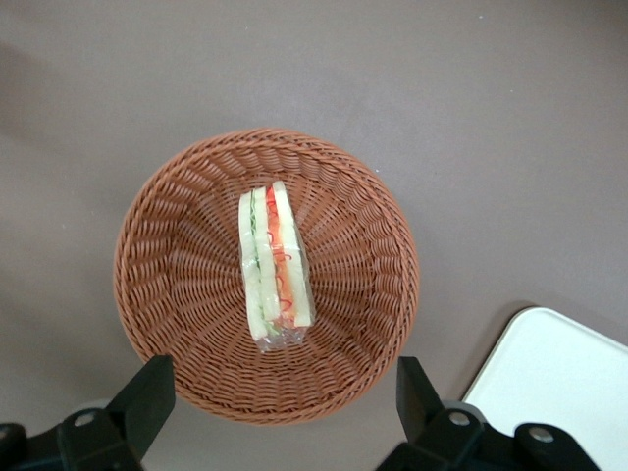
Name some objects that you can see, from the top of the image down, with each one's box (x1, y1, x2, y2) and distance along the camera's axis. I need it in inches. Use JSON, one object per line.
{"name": "brown wicker basket", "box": [114, 129, 419, 425], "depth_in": 16.1}
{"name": "wrapped sandwich", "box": [238, 182, 315, 351], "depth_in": 11.6}
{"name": "white tray", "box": [463, 308, 628, 471], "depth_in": 17.0}

